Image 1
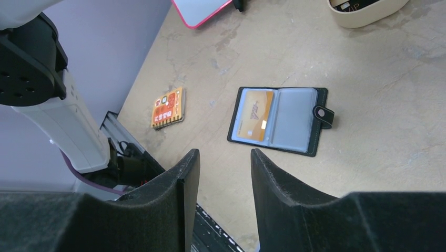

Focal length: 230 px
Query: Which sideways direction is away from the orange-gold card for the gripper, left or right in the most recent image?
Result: left
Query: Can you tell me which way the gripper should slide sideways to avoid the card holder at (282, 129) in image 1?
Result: left
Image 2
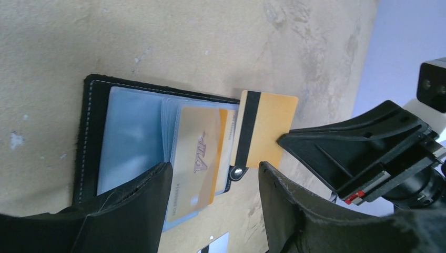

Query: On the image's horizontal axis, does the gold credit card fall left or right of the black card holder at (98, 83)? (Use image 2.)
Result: right
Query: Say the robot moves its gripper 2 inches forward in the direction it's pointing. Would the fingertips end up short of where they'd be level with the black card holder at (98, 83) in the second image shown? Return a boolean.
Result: false
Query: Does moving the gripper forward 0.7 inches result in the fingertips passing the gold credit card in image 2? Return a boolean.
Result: false
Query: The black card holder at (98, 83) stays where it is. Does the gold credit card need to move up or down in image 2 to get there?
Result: up
